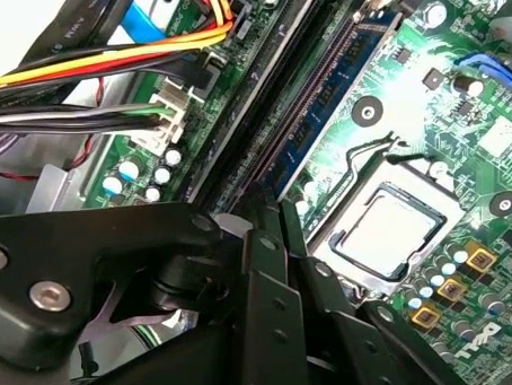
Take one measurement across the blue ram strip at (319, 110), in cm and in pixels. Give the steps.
Actual size: about 6.9 cm
Edge pixels: (269, 184), (386, 13)
Size in pixels = sqrt((386 - 269)^2 + (184 - 13)^2) = 207 px
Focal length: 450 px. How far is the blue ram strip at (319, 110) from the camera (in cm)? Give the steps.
Depth = focal length * actual size / size in pixels = 450 * 6.9 / 207 = 15.0 cm
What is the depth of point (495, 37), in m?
0.152
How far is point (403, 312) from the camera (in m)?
0.215
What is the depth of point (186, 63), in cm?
13.2
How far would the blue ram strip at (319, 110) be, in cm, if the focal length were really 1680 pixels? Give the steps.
Depth = focal length * actual size / size in pixels = 1680 * 6.9 / 207 = 56.0 cm
